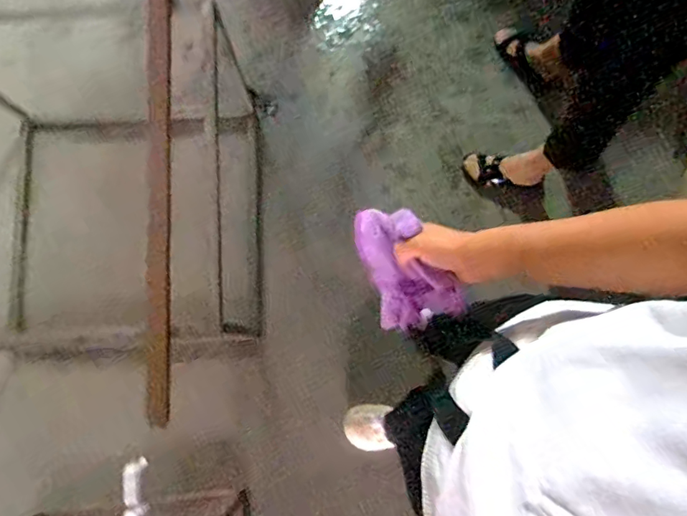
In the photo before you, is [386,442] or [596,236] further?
[386,442]

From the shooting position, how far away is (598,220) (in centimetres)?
42.2

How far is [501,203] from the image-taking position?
1371mm

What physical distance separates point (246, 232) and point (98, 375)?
0.705 metres

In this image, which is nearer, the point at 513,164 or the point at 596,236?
the point at 596,236

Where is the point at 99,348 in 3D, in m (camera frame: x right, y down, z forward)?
(-0.763, 0.284, 1.555)

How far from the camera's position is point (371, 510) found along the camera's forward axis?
1.283 m

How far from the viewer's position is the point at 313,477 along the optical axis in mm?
1304

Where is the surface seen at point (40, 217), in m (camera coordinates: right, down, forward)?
(-0.884, -0.117, 1.451)

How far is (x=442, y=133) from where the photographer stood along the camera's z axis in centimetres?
141.9

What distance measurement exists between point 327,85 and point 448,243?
1.108 m

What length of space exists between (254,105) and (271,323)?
1.993 ft

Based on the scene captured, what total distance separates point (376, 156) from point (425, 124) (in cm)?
17.0

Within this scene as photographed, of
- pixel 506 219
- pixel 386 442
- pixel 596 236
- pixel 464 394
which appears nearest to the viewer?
pixel 596 236

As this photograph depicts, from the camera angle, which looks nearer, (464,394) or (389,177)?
(464,394)

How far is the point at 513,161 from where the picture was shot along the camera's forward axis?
1.324m

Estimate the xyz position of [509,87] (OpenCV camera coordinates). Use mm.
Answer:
(468, -480, 1379)

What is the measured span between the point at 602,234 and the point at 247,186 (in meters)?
1.041

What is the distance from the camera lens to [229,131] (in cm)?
126.9

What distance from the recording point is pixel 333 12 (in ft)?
4.980

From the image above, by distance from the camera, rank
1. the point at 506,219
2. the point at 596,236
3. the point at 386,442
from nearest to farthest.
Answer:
the point at 596,236 < the point at 386,442 < the point at 506,219

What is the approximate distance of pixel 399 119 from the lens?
56.93 inches

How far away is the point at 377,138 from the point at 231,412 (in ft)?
2.898
